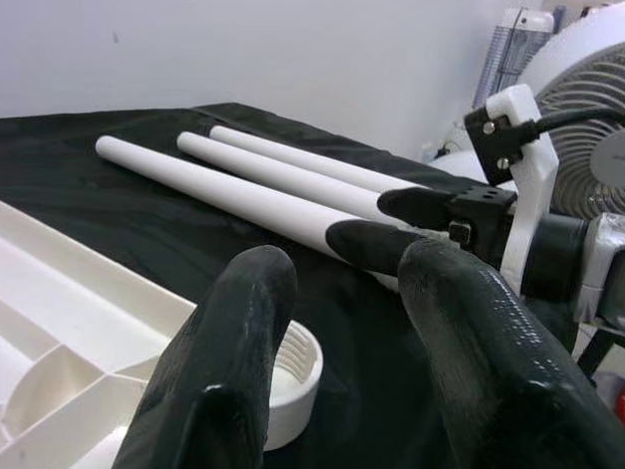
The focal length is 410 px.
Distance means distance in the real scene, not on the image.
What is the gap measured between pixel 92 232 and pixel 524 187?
0.299 metres

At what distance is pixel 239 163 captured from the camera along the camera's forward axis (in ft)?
1.451

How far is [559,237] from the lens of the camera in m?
0.205

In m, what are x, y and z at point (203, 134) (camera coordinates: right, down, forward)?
(-0.156, -0.145, 0.593)

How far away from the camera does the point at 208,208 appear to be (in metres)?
0.381

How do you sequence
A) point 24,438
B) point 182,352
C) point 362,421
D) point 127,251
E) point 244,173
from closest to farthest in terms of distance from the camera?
point 182,352, point 24,438, point 362,421, point 127,251, point 244,173

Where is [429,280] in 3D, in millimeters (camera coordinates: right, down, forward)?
(24, 9, 83)

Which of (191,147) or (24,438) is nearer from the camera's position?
(24,438)

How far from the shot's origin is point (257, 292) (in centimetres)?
7.3

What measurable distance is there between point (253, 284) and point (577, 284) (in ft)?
0.625

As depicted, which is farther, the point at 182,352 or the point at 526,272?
the point at 526,272

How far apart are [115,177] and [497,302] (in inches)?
16.57

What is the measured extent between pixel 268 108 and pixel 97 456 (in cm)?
76.5

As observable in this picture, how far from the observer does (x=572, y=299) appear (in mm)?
205

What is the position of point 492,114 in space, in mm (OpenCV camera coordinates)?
(91, -60, 206)

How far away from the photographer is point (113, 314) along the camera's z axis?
0.231 meters

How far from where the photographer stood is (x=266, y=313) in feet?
0.234

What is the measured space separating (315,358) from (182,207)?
9.39 inches

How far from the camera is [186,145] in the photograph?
0.489 m

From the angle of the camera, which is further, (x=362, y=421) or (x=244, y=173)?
(x=244, y=173)

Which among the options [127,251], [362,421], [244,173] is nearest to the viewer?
[362,421]

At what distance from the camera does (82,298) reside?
9.45 inches

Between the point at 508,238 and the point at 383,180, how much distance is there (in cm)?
19.1
